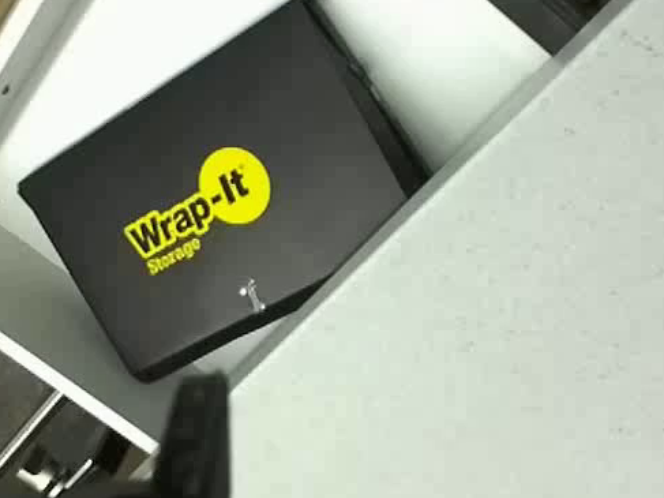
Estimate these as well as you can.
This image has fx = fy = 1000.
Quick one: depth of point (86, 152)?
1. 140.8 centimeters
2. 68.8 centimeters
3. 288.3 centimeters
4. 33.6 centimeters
2

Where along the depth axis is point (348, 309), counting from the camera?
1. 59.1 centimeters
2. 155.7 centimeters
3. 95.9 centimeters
1

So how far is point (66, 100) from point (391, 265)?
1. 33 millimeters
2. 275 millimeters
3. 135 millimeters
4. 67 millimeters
2

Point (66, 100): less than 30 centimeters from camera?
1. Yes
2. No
2

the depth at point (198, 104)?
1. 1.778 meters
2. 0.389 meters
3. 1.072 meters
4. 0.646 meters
4

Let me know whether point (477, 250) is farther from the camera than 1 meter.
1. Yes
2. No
2

